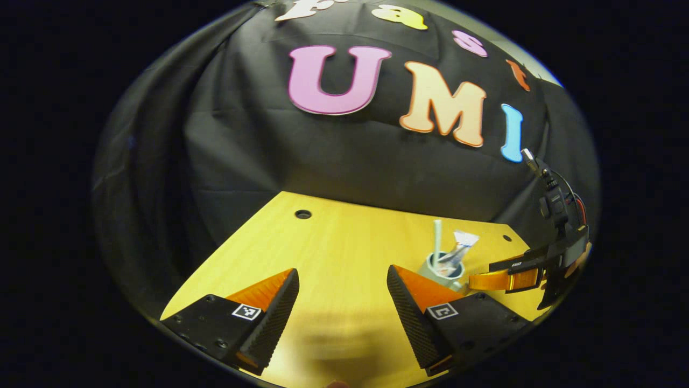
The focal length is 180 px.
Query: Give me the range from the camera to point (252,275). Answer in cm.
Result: Roughly 28.2 centimeters.
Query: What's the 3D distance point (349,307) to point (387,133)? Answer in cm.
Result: roughly 55.0 centimeters
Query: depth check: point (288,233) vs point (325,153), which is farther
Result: Point (325,153), I'd say.
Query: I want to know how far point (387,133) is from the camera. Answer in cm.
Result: I'd say 51.3 centimeters.
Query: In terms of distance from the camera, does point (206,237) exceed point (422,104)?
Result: yep
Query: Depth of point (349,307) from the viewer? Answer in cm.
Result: I'd estimate 25.9 centimeters.
